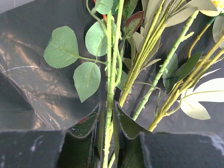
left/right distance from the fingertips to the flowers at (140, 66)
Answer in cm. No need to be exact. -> right: 3
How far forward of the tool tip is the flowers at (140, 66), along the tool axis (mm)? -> 28
